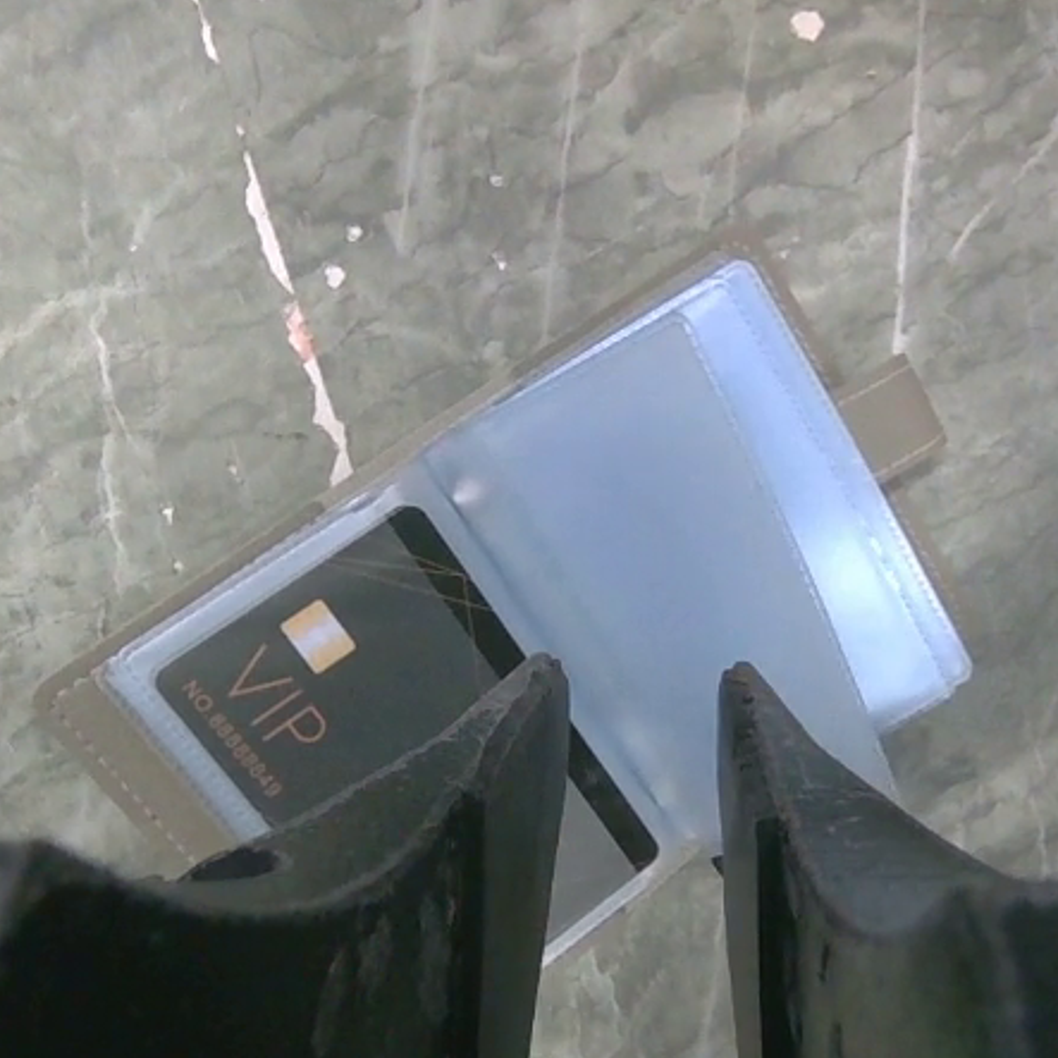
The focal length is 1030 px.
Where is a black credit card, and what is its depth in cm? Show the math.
Location: (359, 660)
Endpoints: (215, 757), (473, 584)
Span in pixels = sqrt((473 - 215)^2 + (757 - 584)^2) = 311 px
Physical span: about 5.6 cm
Depth = focal length * physical span / span in pixels = 1030 * 5.6 / 311 = 18.5 cm
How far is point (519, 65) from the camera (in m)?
0.20
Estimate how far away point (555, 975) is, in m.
0.21
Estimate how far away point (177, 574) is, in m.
0.18
